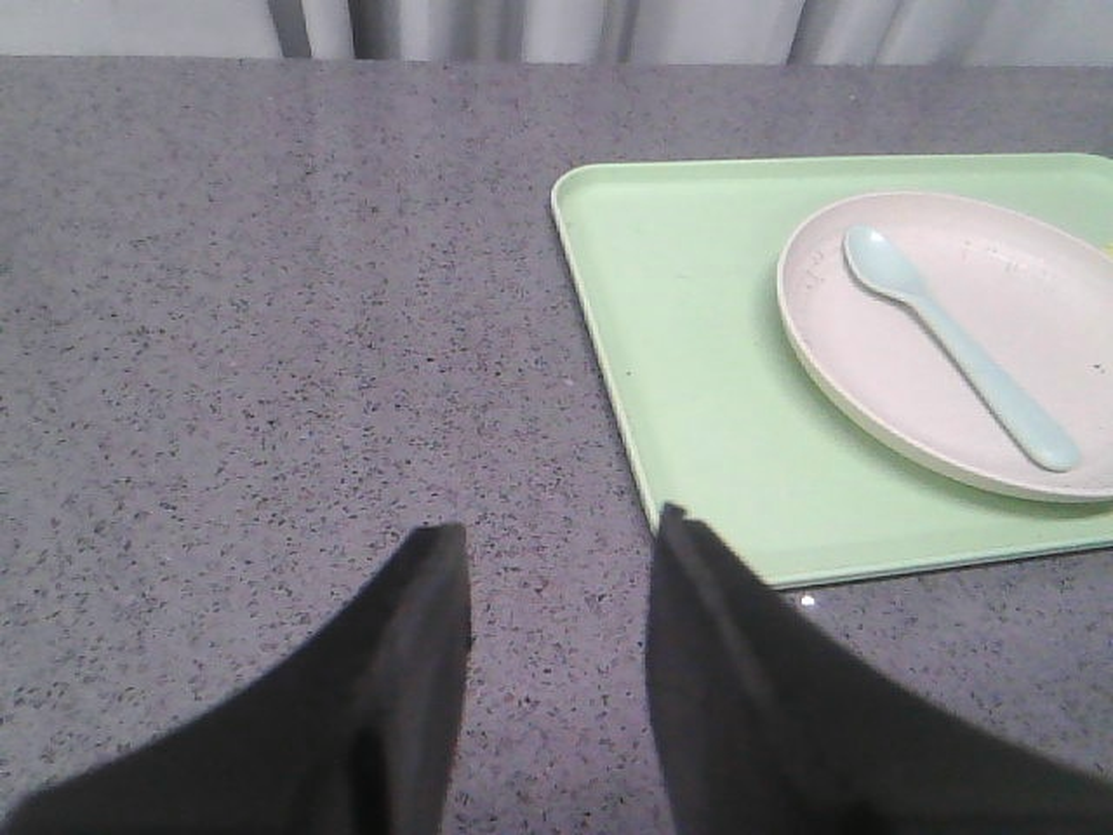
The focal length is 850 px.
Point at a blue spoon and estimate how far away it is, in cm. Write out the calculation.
Pixel: (957, 347)
Opposite edges: (847, 233), (1072, 467)
Apparent span = sqrt((1072 - 847)**2 + (467 - 233)**2) = 325 px
Physical span ~ 15.6 cm
Distance from the camera = focal length * physical span / apparent span = 850 * 15.6 / 325 = 40.8 cm
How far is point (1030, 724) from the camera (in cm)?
29.5
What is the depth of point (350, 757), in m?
0.069
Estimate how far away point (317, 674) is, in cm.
7.8
